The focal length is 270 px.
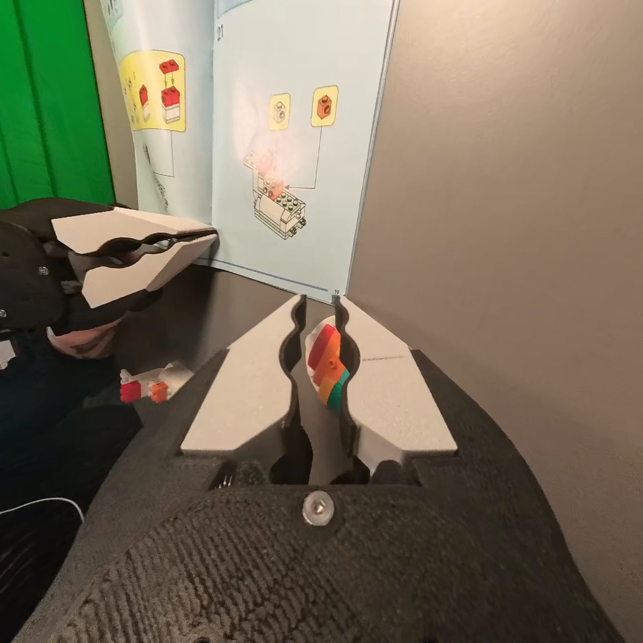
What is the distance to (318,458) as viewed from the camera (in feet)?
0.62

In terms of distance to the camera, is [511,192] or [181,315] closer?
[511,192]

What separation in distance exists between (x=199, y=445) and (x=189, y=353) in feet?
0.74

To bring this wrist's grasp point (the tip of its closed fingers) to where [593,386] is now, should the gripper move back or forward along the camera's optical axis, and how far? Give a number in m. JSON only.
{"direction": "back", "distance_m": 0.053}

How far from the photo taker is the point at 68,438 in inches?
14.09

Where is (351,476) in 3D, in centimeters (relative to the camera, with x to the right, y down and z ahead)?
(2.0, 10.1, 17.5)

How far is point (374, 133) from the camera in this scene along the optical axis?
0.420 ft

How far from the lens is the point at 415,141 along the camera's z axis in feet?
0.39

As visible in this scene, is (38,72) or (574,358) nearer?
(574,358)

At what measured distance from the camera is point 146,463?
6.2 cm

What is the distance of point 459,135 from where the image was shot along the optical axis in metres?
0.11

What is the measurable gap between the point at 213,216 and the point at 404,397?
0.20 m

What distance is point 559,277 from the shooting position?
3.94 inches

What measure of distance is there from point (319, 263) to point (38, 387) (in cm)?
37.8

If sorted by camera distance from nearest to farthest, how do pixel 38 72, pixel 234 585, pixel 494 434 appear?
pixel 234 585 → pixel 494 434 → pixel 38 72

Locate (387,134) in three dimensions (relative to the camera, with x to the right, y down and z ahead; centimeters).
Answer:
(3.1, -8.7, 12.5)

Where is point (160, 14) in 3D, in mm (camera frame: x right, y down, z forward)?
(-96, -184, 161)

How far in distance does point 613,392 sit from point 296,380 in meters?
0.15

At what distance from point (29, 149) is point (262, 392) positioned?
12.95 inches

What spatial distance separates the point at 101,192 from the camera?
0.28 m

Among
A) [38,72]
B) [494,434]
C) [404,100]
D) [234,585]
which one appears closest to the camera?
[234,585]

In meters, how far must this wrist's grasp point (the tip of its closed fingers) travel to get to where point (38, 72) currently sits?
0.33

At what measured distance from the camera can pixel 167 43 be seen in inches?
6.54

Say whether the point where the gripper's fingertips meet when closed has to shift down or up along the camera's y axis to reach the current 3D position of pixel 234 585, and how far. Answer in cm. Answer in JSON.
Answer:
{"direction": "down", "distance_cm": 5.4}

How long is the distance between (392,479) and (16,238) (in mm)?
260

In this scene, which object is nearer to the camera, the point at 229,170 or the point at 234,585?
the point at 234,585

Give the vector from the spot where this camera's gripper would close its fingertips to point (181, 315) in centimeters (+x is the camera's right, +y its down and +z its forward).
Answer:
(-13.6, 0.8, 10.9)
